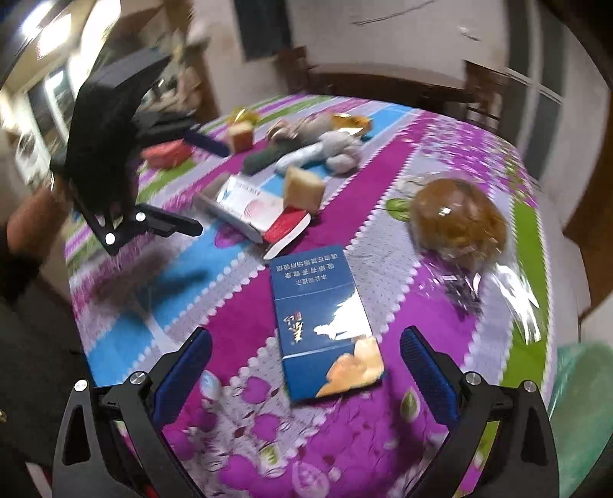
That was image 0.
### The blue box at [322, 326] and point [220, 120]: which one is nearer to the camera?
the blue box at [322, 326]

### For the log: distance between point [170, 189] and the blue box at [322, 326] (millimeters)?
346 mm

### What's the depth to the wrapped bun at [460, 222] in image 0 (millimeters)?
162 mm

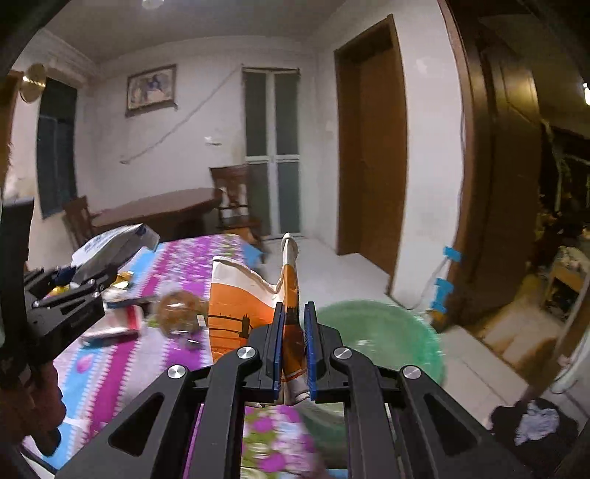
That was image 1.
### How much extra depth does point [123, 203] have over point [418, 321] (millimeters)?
1617 mm

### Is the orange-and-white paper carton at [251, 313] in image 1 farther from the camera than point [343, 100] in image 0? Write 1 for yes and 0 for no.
0

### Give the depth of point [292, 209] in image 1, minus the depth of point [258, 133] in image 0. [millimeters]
2305 mm

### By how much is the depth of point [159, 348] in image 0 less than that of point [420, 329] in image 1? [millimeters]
168 mm

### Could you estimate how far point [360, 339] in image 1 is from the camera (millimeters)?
420 mm

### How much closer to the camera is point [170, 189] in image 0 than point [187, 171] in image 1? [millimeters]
1782 mm

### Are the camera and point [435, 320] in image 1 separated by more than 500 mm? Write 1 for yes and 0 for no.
1

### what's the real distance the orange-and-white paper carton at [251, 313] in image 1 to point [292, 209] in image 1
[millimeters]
2675 mm

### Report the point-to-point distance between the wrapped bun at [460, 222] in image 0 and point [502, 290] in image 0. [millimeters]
78 mm

